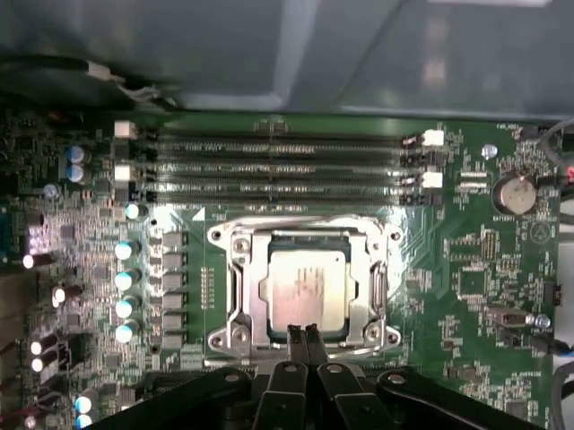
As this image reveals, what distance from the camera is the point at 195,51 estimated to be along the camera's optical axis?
12.7 centimetres

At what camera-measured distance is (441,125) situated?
0.193 meters

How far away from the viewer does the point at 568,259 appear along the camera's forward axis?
0.218m

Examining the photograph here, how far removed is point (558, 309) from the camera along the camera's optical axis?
21.7 cm

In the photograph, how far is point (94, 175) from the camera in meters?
0.181

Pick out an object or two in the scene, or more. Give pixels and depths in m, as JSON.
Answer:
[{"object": "cpu", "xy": [305, 284], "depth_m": 0.183}, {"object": "motherboard", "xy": [466, 261], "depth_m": 0.198}]

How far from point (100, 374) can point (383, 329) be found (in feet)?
0.498

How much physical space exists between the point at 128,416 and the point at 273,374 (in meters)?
0.042

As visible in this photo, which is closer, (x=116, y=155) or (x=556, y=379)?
(x=116, y=155)

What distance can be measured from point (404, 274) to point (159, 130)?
0.496 feet

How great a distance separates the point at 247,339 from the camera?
0.184m

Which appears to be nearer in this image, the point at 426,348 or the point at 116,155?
the point at 116,155

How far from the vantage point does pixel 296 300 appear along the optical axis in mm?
183

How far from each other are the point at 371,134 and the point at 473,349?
13.4cm

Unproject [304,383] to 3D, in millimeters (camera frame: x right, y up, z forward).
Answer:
(5, -45, 99)

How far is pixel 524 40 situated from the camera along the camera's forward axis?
107mm

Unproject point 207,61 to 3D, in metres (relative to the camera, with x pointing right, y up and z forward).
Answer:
(-0.030, 0.062, 0.136)

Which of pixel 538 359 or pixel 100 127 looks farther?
pixel 538 359
